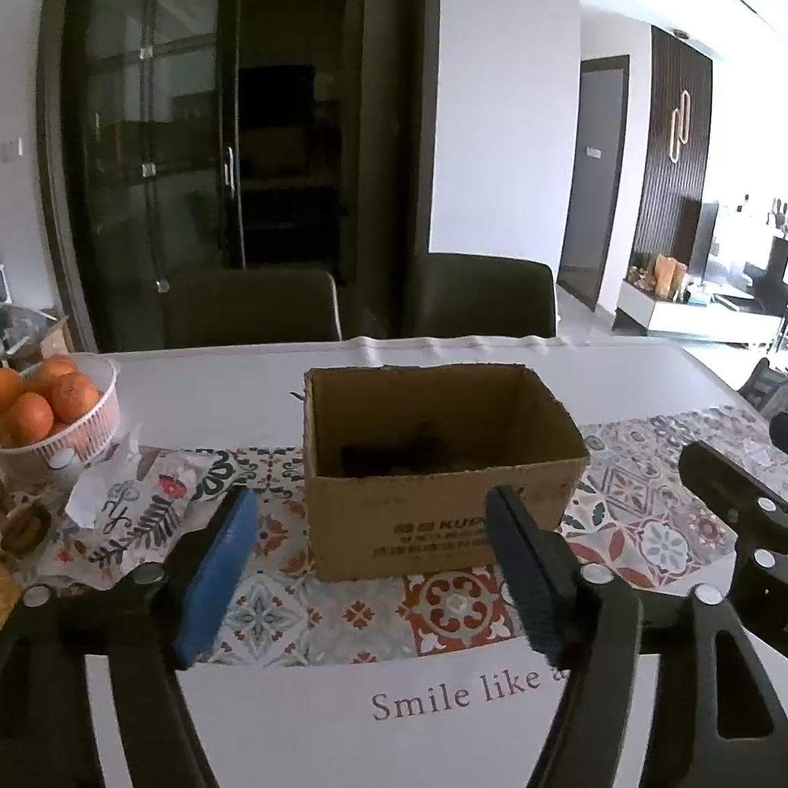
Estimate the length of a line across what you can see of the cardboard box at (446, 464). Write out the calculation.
True span ≈ 20.4 cm
Endpoints: (443, 366), (450, 569)
Apparent span = sqrt((450 - 443)^2 + (569 - 366)^2) = 203 px
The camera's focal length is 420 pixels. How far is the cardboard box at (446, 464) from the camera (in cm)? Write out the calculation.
Depth = focal length * true span / apparent span = 420 * 20.4 / 203 = 42.2 cm
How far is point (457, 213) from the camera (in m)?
1.472
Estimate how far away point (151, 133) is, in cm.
123.9
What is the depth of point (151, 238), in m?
1.477
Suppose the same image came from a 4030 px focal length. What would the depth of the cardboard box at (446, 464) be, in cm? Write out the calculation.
Depth = focal length * true span / apparent span = 4030 * 20.4 / 203 = 405.0 cm
